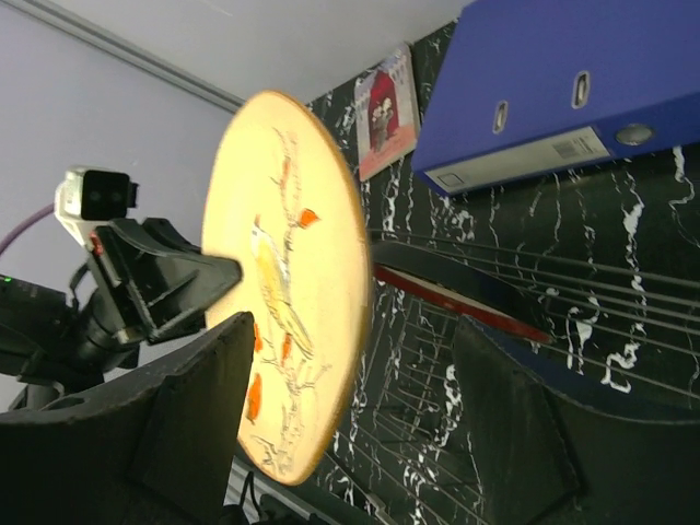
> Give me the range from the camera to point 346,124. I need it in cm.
78.4 cm.
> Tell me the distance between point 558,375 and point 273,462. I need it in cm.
17.9 cm.
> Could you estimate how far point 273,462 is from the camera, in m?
0.224 m.
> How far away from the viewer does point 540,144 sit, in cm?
40.8 cm.
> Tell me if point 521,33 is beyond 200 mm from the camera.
Yes.
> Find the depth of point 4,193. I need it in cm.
67.2 cm.
